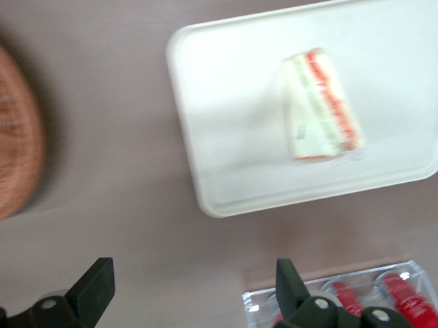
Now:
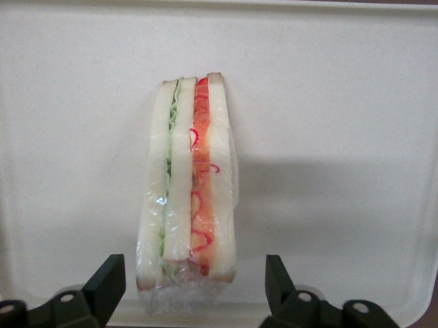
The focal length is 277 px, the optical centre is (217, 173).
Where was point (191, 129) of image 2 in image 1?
[317, 84]
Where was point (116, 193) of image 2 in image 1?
[259, 131]
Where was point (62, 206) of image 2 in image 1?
[228, 146]
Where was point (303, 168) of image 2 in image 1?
[366, 94]
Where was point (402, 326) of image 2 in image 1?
[428, 177]
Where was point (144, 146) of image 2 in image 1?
[274, 99]
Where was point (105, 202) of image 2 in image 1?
[254, 138]
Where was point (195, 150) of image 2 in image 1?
[327, 94]
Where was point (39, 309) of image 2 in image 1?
on the gripper
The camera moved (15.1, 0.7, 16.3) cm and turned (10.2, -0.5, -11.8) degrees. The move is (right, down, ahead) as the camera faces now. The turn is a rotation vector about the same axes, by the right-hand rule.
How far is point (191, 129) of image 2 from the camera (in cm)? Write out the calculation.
Match in image 1: (317, 84)
Lens distortion: small
With the camera's turn undone = (317, 84) rotated by (-10.2, 0.5, 11.8) degrees = (327, 157)
Parallax in x = 327 - 191 = 136 px
Pixels from centre = 327 - 217 = 110 px
Depth = (focal length · move right - pixels from centre · move ahead) / parallax = (277 · 15.1 - 110 · 16.3) / 136 = (4182.7 - 1793) / 136 = 2389.7 / 136 = 17.6 cm
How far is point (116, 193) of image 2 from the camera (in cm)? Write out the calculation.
Match in image 1: (259, 131)
Lens distortion: small
With the camera's turn undone = (259, 131) rotated by (-10.2, 0.5, 11.8) degrees = (264, 190)
Parallax in x = 264 - 116 = 148 px
Pixels from centre = 264 - 217 = 47 px
Depth = (focal length · move right - pixels from centre · move ahead) / parallax = (277 · 15.1 - 47 · 16.3) / 148 = (4182.7 - 766.1) / 148 = 3416.6 / 148 = 23.1 cm
